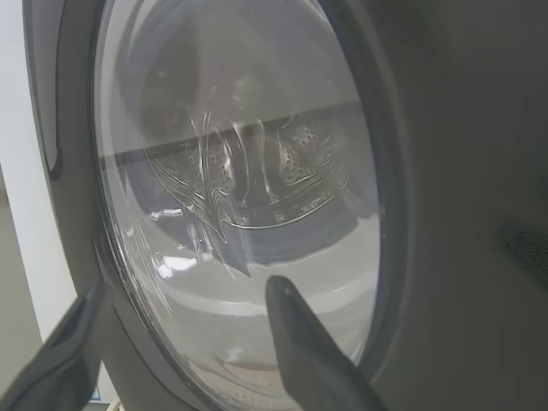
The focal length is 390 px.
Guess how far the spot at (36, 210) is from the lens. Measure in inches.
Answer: 16.3 inches.
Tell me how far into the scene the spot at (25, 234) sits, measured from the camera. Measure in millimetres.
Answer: 425 millimetres.
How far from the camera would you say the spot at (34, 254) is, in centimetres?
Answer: 43.8 centimetres.
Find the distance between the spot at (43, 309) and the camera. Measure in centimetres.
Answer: 47.6 centimetres.
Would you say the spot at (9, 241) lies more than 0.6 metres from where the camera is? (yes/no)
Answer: Yes.
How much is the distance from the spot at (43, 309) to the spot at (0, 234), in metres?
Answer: 0.655 metres.
